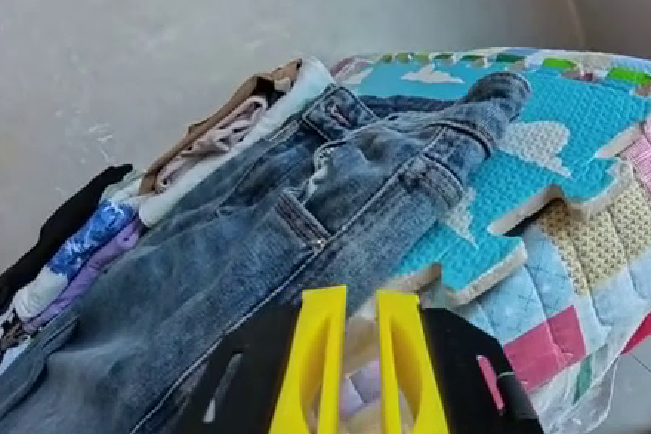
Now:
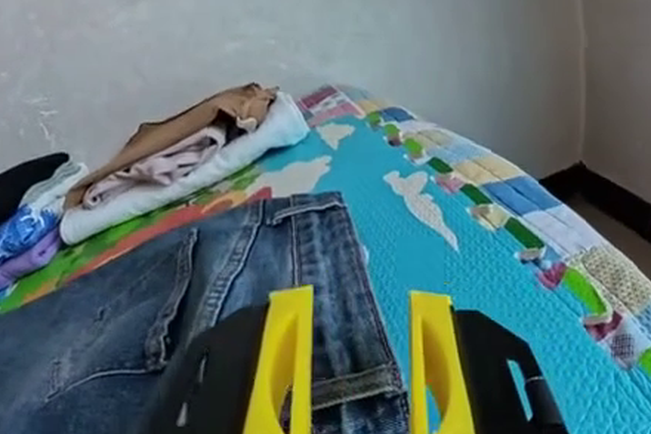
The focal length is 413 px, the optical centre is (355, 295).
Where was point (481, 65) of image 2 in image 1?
[474, 14]
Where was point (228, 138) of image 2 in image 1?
[270, 101]
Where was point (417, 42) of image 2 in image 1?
[412, 6]
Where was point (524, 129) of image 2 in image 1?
hidden
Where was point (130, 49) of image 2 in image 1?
[167, 68]
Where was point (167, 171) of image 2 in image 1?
[224, 137]
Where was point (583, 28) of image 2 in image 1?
out of view
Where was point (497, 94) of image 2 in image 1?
[497, 36]
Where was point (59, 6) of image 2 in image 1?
[96, 45]
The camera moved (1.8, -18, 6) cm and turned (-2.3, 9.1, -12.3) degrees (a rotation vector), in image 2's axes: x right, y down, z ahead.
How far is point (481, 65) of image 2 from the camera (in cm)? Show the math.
Same point in image 1: (474, 14)
Lens distortion: too large to triangulate
Depth by eye ~ 105.7 cm
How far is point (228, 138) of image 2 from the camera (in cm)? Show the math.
Same point in image 1: (270, 101)
Lens distortion: too large to triangulate
Depth by eye ~ 62.0 cm
